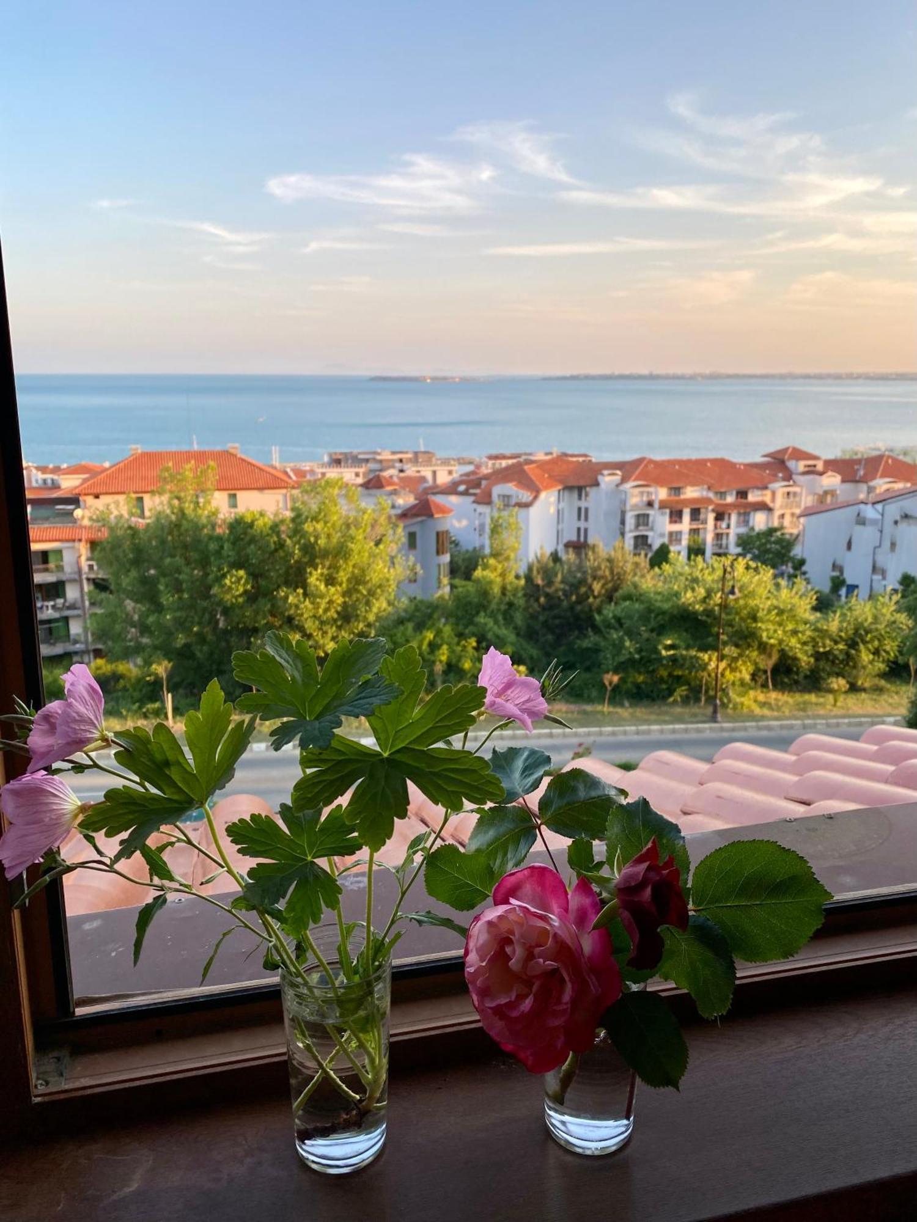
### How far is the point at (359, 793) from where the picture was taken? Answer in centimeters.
74.1

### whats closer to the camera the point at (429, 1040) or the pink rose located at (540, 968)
pink rose located at (540, 968)

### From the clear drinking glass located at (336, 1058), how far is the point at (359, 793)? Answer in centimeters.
16.4

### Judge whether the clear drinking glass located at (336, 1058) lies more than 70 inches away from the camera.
no

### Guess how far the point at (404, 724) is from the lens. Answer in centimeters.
74.2

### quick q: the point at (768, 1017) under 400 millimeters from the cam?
no

